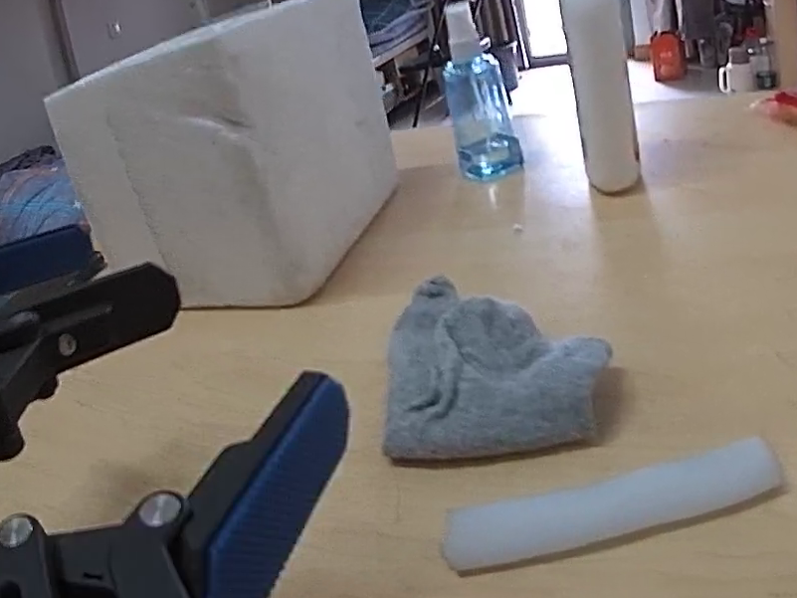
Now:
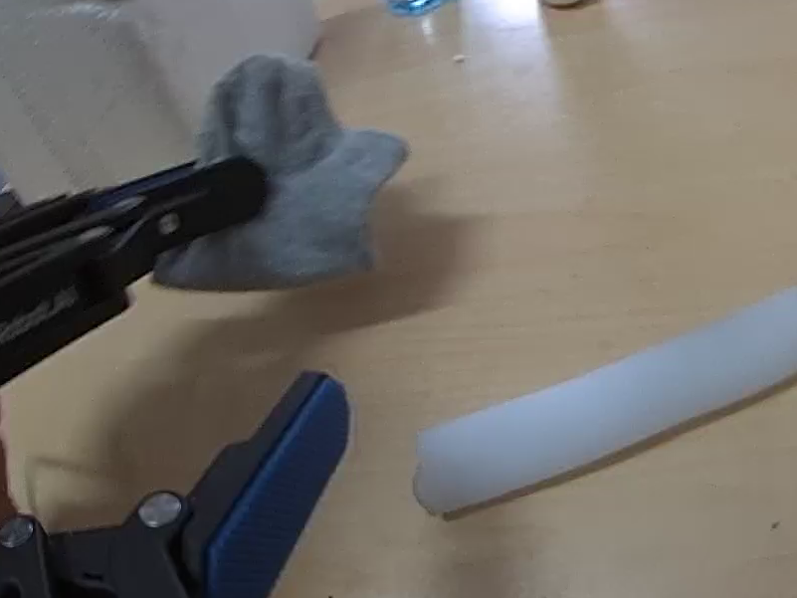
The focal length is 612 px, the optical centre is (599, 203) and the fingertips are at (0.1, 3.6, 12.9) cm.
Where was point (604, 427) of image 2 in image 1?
[595, 522]
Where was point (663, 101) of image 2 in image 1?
[683, 285]
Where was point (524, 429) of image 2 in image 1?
[532, 518]
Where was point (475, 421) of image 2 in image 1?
[495, 509]
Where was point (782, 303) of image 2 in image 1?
[743, 448]
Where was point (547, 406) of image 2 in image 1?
[554, 503]
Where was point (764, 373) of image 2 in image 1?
[723, 496]
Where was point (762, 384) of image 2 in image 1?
[721, 504]
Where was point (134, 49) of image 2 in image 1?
[247, 169]
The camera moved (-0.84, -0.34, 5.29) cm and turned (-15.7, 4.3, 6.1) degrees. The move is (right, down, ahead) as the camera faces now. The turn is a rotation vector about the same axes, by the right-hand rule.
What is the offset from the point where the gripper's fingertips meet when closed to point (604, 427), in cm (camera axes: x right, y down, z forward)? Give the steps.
In image 1: (595, 522)
Lens distortion: too large to triangulate
Depth ≈ 13.5 cm
Right of the camera ≈ 0.1 cm
Down from the camera ≈ 5.2 cm
From the fingertips = (right, down, depth) − fingertips = (0.1, 5.2, 13.5) − (0.1, 3.6, 12.9) = (0.0, 1.6, 0.6) cm
Between the fingers? maybe
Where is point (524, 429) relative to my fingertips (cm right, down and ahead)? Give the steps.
In image 1: (532, 518)
Lens distortion: too large to triangulate
Depth ≈ 13.9 cm
Right of the camera ≈ -1.8 cm
Down from the camera ≈ 5.4 cm
From the fingertips = (right, down, depth) − fingertips = (-1.8, 5.4, 13.9) − (0.1, 3.6, 12.9) = (-1.9, 1.8, 1.0) cm
Between the fingers? no
